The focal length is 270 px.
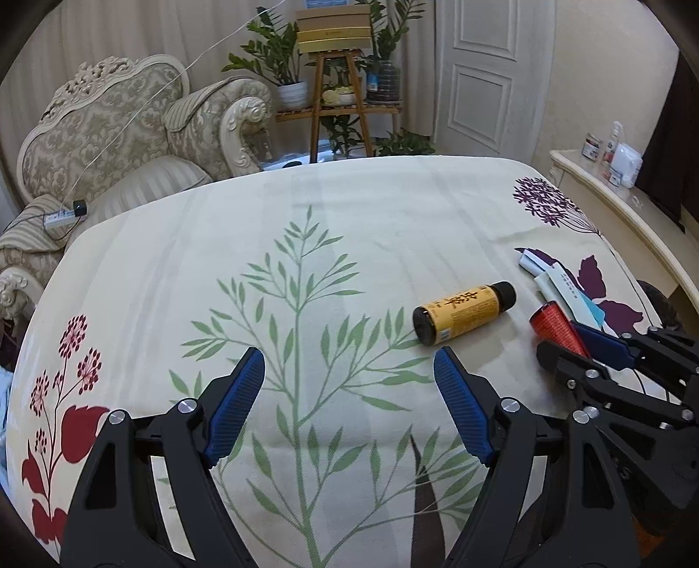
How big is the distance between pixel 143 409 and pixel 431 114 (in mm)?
2260

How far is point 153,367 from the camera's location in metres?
0.14

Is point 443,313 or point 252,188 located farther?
point 252,188

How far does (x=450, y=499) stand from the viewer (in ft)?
0.31

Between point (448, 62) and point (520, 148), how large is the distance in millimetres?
834

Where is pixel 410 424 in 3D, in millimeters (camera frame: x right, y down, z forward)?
(31, 73, 122)

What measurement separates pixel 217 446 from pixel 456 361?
9.1 cm

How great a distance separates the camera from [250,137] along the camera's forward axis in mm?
928

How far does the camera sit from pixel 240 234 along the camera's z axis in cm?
22.9

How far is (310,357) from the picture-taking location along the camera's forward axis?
15.1 centimetres

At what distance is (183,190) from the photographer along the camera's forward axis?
0.67 meters

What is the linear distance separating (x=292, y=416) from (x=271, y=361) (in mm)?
36

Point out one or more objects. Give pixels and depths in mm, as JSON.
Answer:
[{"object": "yellow bottle", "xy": [463, 313], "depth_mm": 141}]

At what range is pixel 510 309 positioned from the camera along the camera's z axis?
164 millimetres

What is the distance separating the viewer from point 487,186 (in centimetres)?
26.8

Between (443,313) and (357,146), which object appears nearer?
(443,313)

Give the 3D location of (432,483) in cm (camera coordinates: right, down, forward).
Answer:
(4.0, 9.9, 10.1)

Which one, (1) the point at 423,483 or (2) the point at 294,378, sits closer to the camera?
(1) the point at 423,483
